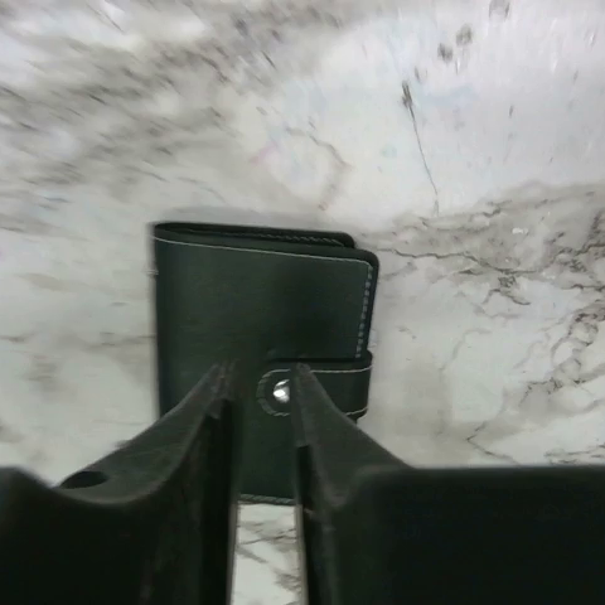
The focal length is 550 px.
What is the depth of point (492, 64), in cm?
16.7
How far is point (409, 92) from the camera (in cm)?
17.3
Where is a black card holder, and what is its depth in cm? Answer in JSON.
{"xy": [264, 290], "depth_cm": 18.6}
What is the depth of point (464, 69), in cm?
16.9
